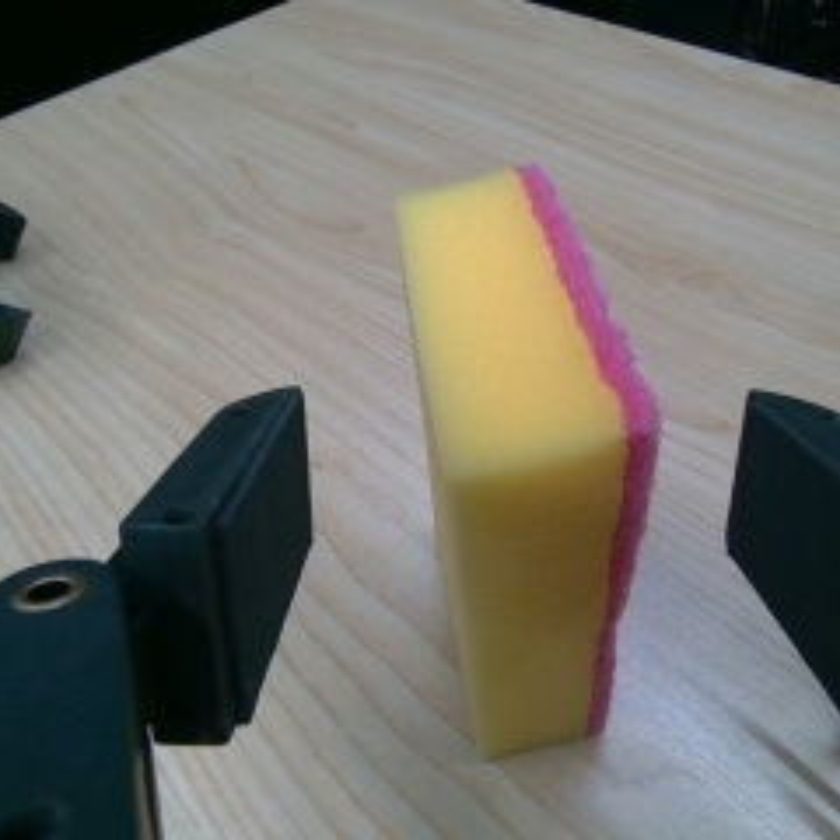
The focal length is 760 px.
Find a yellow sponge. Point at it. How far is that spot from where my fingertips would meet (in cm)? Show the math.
Where the fingertips would meet: pixel (520, 478), depth ≈ 11.2 cm
Yellow sponge: pixel (537, 397), depth ≈ 10.2 cm
Forward = object depth - fingertip depth = 10.2 - 11.2 = -1.0 cm
Right of the fingertips ≈ 0.1 cm
Down from the fingertips ≈ -1.2 cm
Total distance = √(forward² + right² + down²) = √((-1.0)² + 0.1² + (-1.2)²) = 1.6 cm
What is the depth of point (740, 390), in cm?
24.7
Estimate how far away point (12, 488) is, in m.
0.243
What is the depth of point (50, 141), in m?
0.405
